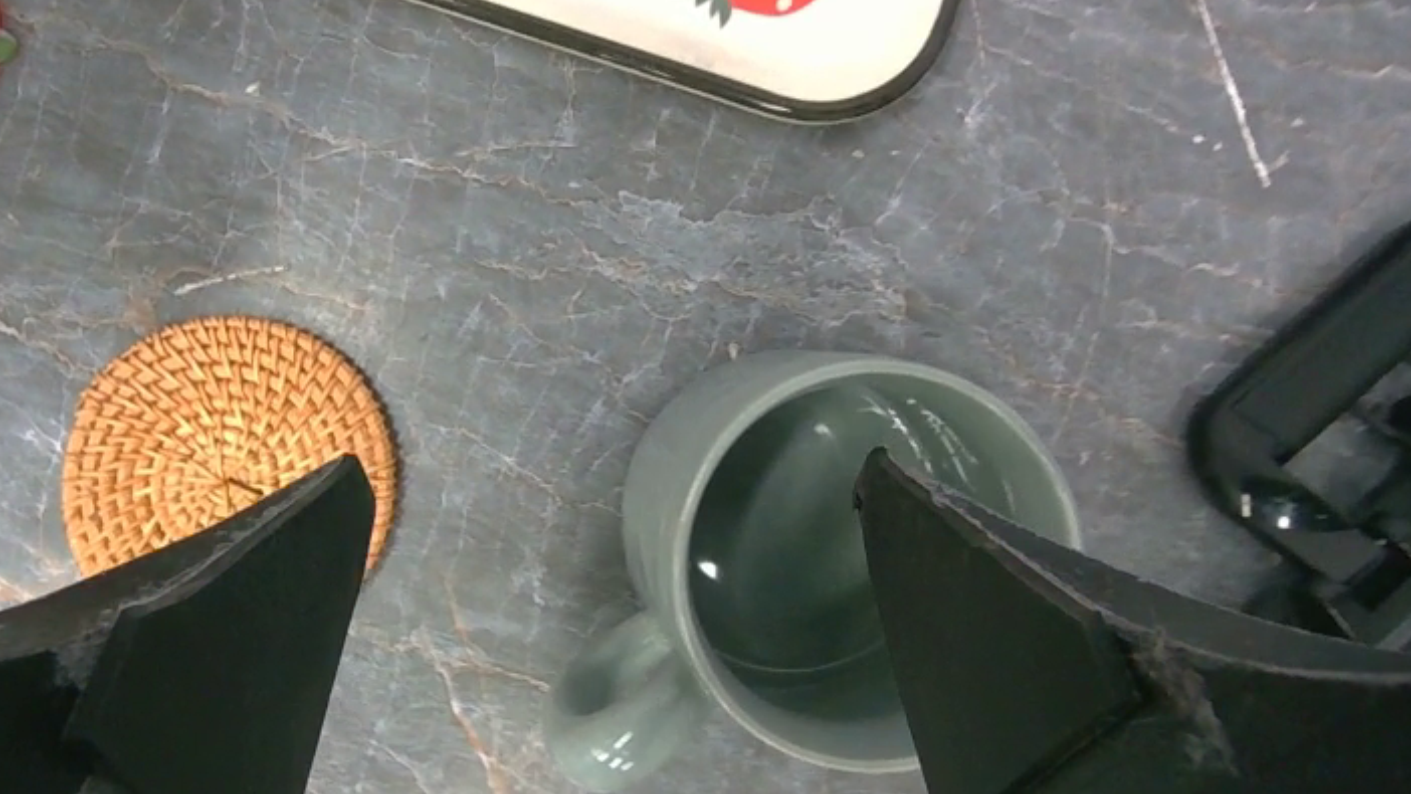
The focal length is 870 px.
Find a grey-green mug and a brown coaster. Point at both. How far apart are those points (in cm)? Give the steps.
Grey-green mug: at (754, 632), depth ≈ 26.5 cm
Brown coaster: at (228, 405), depth ≈ 25.8 cm
Offset across the image ≈ 17.2 cm
Depth offset = 26.5 - 25.8 = 0.7 cm
Straight-line distance = sqrt(offset across the image^2 + depth offset^2) = sqrt(17.2^2 + 0.7^2) = 17.2 cm
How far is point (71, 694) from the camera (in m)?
0.07
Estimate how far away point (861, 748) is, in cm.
18.9
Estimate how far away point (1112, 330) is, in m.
0.28
